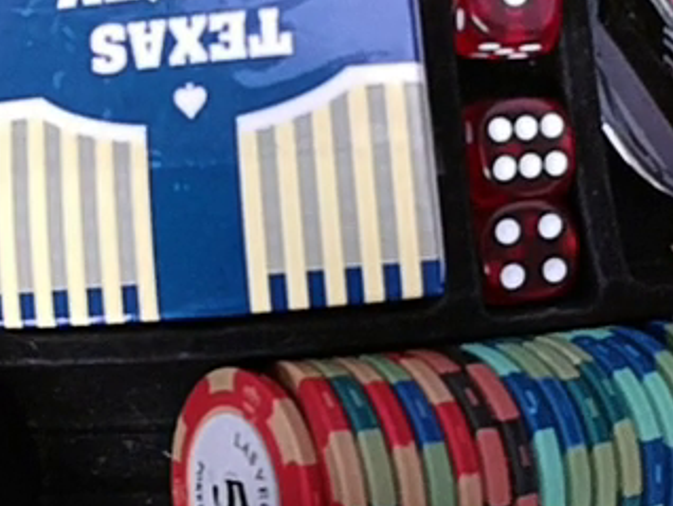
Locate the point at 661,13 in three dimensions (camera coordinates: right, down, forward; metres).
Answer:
(0.051, -0.038, 0.102)

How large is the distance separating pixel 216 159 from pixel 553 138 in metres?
0.051

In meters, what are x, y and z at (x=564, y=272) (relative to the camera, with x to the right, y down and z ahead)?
(0.035, 0.003, 0.107)

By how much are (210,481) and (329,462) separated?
0.028 metres

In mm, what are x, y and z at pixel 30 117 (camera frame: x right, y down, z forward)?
(-44, -19, 95)

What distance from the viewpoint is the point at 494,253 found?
0.351 feet

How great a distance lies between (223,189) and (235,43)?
0.067ft

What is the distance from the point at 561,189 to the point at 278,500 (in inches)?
2.46

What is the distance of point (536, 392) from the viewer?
93 mm

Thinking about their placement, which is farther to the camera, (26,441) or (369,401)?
(26,441)

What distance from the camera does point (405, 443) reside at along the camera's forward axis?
89mm

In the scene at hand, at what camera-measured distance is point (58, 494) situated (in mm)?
120

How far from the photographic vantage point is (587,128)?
0.110 metres

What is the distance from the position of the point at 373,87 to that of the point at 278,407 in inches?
1.78

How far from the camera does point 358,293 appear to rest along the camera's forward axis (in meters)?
0.097

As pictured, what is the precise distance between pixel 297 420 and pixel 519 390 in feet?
0.098

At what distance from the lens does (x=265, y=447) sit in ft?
0.316

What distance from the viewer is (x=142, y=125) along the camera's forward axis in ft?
0.314

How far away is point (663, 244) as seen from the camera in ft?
0.404
